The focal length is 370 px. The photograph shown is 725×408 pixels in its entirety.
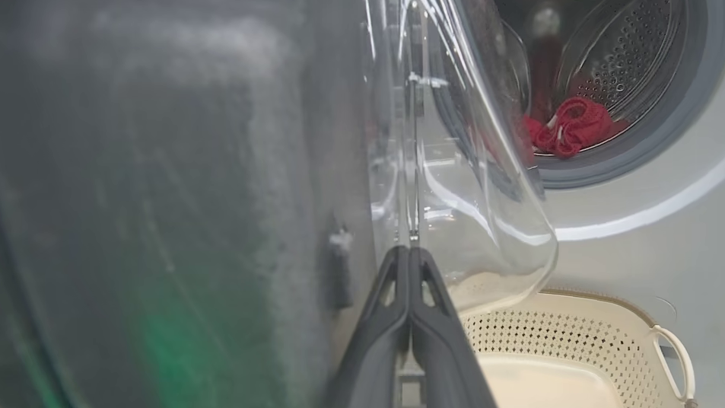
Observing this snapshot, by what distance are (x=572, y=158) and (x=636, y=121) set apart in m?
0.09

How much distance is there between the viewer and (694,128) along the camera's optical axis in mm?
382

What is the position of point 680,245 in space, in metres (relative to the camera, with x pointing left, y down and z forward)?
(-0.428, 0.055, 0.449)

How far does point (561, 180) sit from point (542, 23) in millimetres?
362

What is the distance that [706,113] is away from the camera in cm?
37.0

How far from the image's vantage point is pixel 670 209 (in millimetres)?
427

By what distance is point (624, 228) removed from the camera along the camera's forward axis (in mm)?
462

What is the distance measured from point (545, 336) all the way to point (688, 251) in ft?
0.76

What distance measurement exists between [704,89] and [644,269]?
10.16 inches

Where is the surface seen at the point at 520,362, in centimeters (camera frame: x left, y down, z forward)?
(-25.2, 25.3, 56.0)

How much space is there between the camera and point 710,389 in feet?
1.74

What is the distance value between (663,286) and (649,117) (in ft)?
0.86

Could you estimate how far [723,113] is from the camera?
0.36m

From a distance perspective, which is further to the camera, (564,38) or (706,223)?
(564,38)

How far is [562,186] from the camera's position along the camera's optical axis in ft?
1.57

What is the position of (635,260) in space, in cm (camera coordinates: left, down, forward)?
(-39.0, 8.1, 48.6)

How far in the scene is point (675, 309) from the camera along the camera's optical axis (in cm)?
51.3

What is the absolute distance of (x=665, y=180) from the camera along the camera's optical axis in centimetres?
42.0

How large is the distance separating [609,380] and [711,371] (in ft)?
0.85
